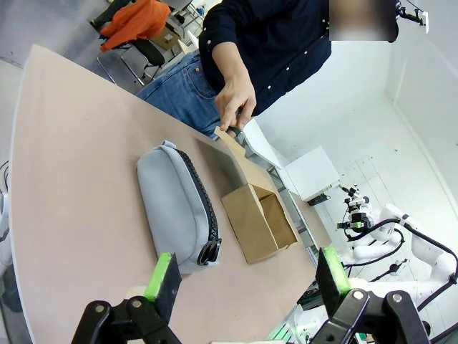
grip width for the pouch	10.0 centimetres
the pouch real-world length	20.6 centimetres
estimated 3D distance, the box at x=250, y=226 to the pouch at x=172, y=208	29.1 centimetres
